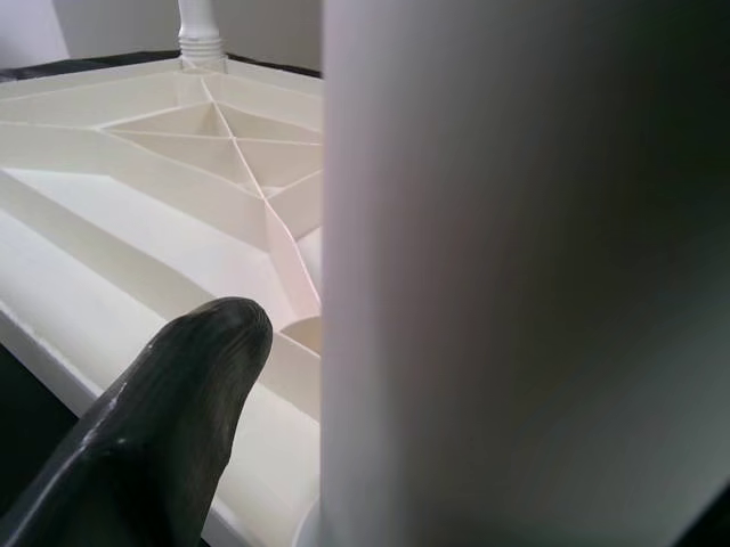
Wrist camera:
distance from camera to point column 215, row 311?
84mm
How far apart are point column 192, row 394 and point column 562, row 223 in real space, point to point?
62mm
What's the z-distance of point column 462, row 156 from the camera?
67mm
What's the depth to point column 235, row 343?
75mm
